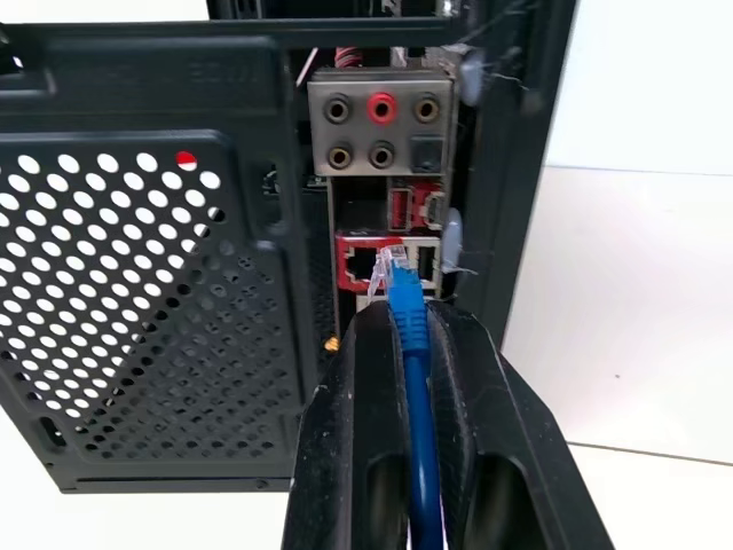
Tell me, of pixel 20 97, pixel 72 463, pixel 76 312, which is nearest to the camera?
pixel 20 97

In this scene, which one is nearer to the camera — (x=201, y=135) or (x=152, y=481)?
(x=201, y=135)

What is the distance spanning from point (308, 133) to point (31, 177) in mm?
78

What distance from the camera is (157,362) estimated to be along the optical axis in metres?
0.164

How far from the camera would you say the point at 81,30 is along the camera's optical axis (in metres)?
0.104

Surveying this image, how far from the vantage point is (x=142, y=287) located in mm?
146

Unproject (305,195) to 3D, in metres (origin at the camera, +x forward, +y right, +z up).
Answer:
(0.132, -0.016, 0.023)

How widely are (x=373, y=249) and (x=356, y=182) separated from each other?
21mm

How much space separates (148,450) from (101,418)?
0.025 metres

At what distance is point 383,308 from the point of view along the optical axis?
88 millimetres

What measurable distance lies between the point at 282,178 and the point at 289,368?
73 mm

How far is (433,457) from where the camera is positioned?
0.230ft

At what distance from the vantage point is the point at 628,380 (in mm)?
245

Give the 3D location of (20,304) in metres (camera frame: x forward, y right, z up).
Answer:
(0.148, -0.113, -0.010)

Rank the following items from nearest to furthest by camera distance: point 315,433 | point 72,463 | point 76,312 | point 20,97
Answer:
point 315,433 → point 20,97 → point 76,312 → point 72,463

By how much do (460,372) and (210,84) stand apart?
9.4 cm

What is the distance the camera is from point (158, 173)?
0.409 ft

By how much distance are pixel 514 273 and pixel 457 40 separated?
2.91 inches

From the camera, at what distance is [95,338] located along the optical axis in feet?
0.515

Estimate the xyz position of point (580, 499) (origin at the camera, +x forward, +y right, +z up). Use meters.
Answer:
(0.055, 0.027, -0.028)

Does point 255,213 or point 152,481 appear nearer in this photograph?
point 255,213

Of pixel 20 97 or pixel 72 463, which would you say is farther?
pixel 72 463

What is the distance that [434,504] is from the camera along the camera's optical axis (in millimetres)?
66
